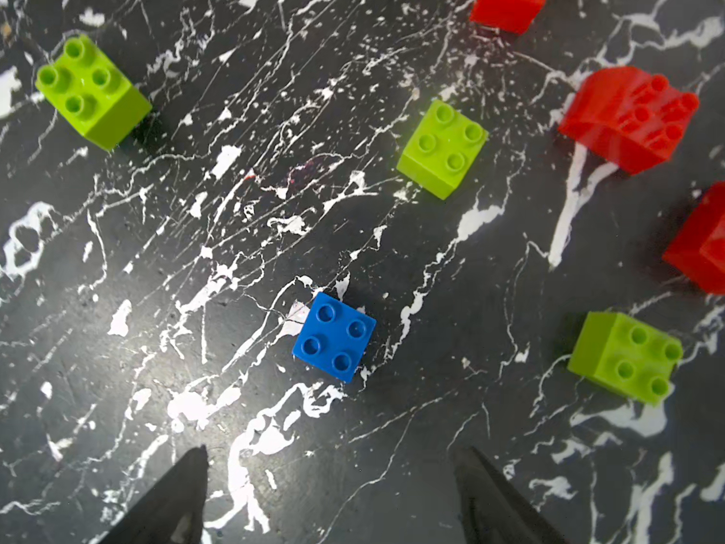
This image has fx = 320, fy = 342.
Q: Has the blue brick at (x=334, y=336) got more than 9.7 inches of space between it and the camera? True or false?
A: false
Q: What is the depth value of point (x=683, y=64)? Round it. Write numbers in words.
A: eight inches
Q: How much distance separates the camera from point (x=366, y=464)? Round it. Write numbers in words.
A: seven inches
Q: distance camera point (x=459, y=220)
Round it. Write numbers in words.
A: seven inches
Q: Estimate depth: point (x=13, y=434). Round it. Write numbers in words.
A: six inches
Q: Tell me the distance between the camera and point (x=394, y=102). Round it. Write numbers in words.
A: seven inches
